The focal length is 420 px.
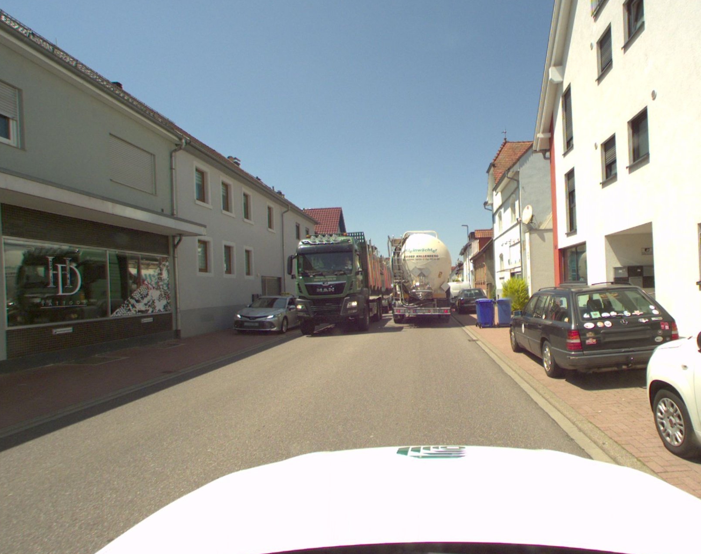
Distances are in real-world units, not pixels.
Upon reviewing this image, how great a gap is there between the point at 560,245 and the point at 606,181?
15.3 ft

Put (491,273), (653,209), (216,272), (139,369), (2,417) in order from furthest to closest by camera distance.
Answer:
(491,273)
(216,272)
(139,369)
(653,209)
(2,417)

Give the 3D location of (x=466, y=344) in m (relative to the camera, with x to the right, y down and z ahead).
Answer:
(3.12, 1.78, 10.69)

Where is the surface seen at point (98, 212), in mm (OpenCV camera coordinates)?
(-5623, -1436, 10968)

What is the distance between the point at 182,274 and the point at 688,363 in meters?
15.4

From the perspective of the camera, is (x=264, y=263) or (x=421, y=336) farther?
(x=264, y=263)

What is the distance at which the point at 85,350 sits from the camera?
1154 cm

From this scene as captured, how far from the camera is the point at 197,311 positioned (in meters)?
16.6

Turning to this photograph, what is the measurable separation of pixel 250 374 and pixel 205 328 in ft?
29.9

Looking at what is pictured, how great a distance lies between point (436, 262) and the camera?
16122mm

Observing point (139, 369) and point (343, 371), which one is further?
point (139, 369)

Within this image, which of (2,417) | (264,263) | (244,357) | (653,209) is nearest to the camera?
(2,417)

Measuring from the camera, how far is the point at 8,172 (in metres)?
10.1

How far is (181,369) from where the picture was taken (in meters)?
9.80

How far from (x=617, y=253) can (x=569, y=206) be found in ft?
12.6

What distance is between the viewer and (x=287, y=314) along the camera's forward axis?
17403 millimetres

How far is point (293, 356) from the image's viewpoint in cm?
1069

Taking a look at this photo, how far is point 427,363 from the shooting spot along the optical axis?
8.38 metres

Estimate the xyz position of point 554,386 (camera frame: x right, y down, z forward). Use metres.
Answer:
(2.97, 1.57, 5.67)

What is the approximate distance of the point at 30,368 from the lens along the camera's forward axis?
33.3 ft

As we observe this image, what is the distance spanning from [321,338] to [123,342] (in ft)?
17.8

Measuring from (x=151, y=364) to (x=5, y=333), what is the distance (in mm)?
2577
